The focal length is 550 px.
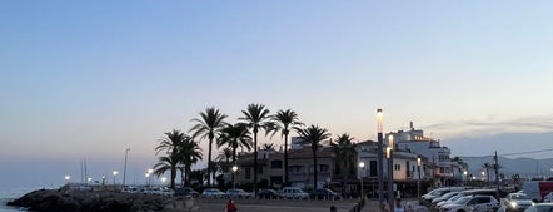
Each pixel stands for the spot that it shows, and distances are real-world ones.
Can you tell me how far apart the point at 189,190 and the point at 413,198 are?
102ft

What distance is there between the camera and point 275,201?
5761 cm

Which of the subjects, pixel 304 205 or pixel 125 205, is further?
pixel 125 205

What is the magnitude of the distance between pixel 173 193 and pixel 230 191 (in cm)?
1025

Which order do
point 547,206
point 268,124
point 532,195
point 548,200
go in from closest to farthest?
point 547,206 → point 548,200 → point 532,195 → point 268,124

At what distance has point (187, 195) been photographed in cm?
7442

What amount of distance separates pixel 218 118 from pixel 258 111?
24.1 ft

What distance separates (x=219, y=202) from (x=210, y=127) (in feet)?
53.9

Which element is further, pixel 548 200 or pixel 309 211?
pixel 309 211

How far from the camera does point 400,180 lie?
78.0m

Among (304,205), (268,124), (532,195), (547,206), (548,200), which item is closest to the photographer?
(547,206)

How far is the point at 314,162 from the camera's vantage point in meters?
72.3

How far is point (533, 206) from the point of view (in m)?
22.3

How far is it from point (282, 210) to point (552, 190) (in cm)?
2198

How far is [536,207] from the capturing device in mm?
22053

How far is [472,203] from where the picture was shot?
33.1 metres

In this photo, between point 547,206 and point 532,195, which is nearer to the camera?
point 547,206

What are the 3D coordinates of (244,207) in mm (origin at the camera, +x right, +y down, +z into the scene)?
(-2788, 9137, 50362)

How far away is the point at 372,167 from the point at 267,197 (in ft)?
60.7

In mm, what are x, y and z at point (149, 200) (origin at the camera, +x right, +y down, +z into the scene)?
(-14221, 10607, 64456)

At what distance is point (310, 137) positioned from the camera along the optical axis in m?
71.8

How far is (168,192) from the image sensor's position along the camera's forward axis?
82.0m

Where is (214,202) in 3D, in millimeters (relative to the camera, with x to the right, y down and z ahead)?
(-6430, 10178, 59399)
